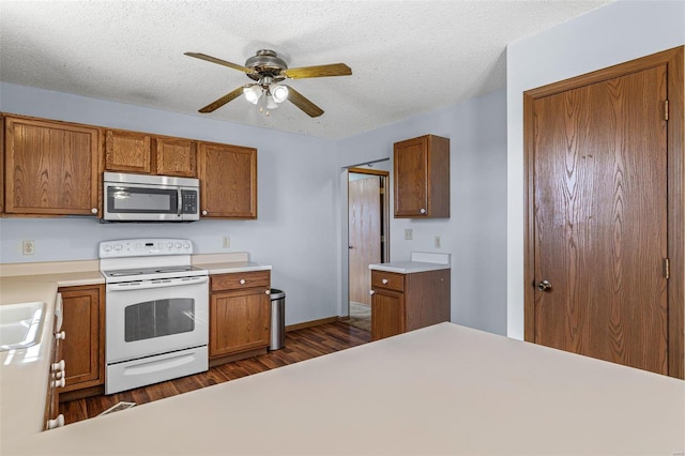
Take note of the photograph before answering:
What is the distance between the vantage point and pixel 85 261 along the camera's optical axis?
3.09 meters

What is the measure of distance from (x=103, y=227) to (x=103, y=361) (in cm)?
112

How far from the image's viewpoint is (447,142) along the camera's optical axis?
3428 mm

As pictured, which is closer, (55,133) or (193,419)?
(193,419)

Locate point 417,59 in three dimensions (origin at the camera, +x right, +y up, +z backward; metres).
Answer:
(0.50, 1.12, -2.47)

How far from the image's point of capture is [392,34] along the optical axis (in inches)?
84.5

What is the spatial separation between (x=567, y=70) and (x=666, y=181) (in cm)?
77

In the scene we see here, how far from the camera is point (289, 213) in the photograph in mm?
4363

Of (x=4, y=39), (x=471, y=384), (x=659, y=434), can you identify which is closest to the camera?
(x=659, y=434)

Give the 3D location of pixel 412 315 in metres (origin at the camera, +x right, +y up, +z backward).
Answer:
(0.59, -0.74, -3.14)

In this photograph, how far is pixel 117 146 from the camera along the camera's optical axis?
2959 mm

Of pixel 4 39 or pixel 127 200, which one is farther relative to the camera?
pixel 127 200

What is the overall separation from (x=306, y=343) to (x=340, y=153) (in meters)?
2.35

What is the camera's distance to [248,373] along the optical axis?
125 inches

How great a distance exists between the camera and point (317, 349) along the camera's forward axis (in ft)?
12.3

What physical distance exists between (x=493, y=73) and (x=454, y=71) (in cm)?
29

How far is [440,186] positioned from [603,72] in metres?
1.59

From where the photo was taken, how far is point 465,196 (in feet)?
10.9

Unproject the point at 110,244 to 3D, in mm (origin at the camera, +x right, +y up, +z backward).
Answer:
(-1962, -140, -3145)

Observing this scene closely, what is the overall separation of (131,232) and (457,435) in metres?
3.42

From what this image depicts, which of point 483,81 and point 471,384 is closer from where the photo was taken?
point 471,384

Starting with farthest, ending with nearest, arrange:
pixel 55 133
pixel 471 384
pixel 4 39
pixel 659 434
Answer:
1. pixel 55 133
2. pixel 4 39
3. pixel 471 384
4. pixel 659 434

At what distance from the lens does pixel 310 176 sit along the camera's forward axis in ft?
15.0
